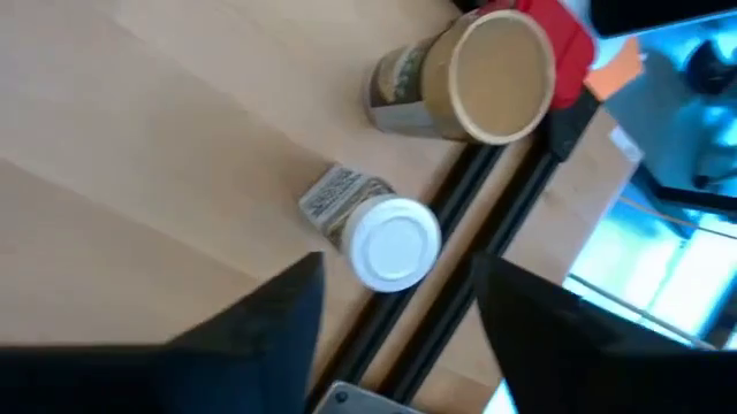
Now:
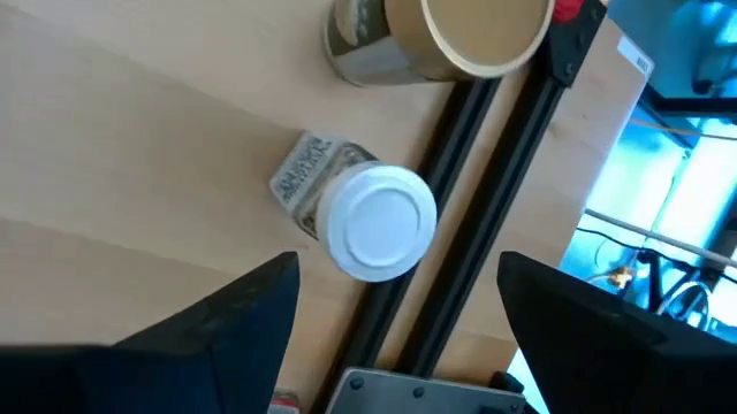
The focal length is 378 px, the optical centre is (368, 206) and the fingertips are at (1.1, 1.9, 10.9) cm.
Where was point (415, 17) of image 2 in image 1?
[442, 89]
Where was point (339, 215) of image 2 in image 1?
[362, 232]
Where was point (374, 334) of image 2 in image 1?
[364, 354]
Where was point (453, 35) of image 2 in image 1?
[471, 108]
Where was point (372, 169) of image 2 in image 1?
[394, 200]
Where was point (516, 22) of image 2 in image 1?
[520, 106]
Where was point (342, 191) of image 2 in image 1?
[368, 213]
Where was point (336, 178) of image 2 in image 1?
[363, 203]
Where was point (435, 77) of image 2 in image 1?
[451, 137]
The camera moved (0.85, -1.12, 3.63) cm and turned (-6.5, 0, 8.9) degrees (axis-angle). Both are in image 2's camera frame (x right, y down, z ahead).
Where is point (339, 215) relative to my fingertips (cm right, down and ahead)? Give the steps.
Same point in image 1: (362, 232)
Lens distortion: small
Corrected for the turn = (362, 232) rotated by (6.5, 0, -8.9) degrees = (363, 190)
Shift in y = 190 - 215 = -25 px
Pixels from centre = 190 - 206 = -16 px
Depth = (focal length * move down - pixels from centre * move ahead) / shift = (378 * (-1.12) - (-16) * 3.63) / (-25) = (-423.36 - (-58.08)) / (-25) = -365.28 / (-25) = 14.6 cm
Right of the camera = (x - centre x) * depth / focal length = (339 - 368) * 14.6 / 378 = -1.1 cm
Down from the camera = (y - centre y) * depth / focal length = (215 - 206) * 14.6 / 378 = 0.3 cm
Offset = (right, down, depth) - fingertips = (-1.1, 0.3, 14.6) - (1.1, 1.9, 10.9) = (-2.2, -1.6, 3.7) cm
Between the fingers? no
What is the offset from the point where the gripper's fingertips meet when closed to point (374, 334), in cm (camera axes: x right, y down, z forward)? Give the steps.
Same point in image 1: (364, 354)
Lens distortion: small
Corrected for the turn = (364, 354) rotated by (6.5, 0, -8.9) degrees = (383, 306)
Shift in y = 306 - 334 = -28 px
Pixels from centre = 306 - 206 = 100 px
Depth = (focal length * move down - pixels from centre * move ahead) / shift = (378 * (-1.12) - 100 * 3.63) / (-28) = (-423.36 - 363) / (-28) = -786.36 / (-28) = 28.1 cm
Right of the camera = (x - centre x) * depth / focal length = (374 - 368) * 28.1 / 378 = 0.4 cm
Down from the camera = (y - centre y) * depth / focal length = (334 - 206) * 28.1 / 378 = 9.5 cm
Offset = (right, down, depth) - fingertips = (0.4, 9.5, 28.1) - (1.1, 1.9, 10.9) = (-0.7, 7.6, 17.2) cm
Between the fingers? no
